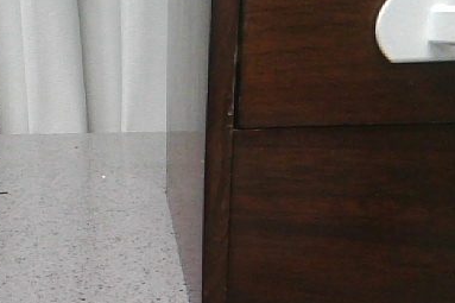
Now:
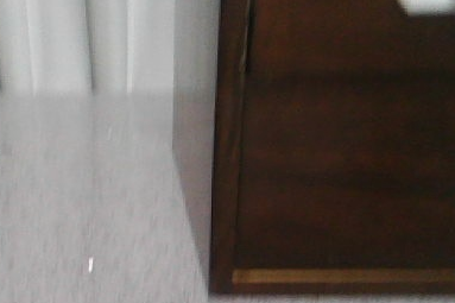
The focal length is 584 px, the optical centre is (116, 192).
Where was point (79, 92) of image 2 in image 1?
[74, 135]
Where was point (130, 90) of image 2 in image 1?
[124, 136]
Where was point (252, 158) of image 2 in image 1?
[241, 211]
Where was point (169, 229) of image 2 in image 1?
[162, 277]
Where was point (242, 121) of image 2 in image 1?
[232, 175]
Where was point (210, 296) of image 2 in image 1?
out of view
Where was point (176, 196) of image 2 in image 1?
[169, 242]
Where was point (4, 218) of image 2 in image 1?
out of view
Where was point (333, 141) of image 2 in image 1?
[320, 195]
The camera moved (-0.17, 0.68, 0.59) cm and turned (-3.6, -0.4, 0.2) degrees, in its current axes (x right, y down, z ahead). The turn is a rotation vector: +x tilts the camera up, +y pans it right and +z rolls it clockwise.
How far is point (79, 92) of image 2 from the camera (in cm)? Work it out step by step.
Same point in image 1: (74, 135)
Lens distortion: small
Corrected for the turn = (74, 135) rotated by (3.6, 0.4, -0.2) degrees = (78, 98)
Parallax in y = 98 - 92 = 6 px, too small to triangulate
Estimated depth ~ 79.1 cm
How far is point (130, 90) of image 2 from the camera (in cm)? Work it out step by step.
Same point in image 1: (124, 136)
Lens distortion: small
Corrected for the turn = (124, 136) rotated by (3.6, 0.4, -0.2) degrees = (128, 99)
Parallax in y = 99 - 90 = 9 px, too small to triangulate
Estimated depth ~ 79.0 cm
